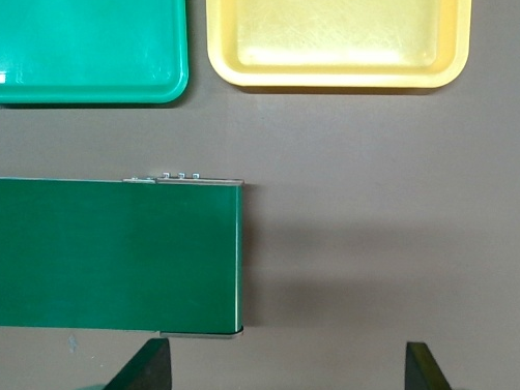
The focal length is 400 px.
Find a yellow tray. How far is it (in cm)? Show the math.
Location: (337, 18)
Opposite edges: (207, 22), (469, 22)
Apparent size = 469 - 207 = 262 px
True size ≈ 26.5 cm
Distance = focal length * true size / apparent size = 400 * 26.5 / 262 = 40.5 cm
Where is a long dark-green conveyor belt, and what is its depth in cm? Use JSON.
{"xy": [109, 256], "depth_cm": 39.0}
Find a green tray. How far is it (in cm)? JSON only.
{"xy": [83, 29], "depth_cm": 42.6}
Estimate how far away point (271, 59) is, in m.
0.430
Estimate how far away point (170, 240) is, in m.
0.390
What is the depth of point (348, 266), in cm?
46.3
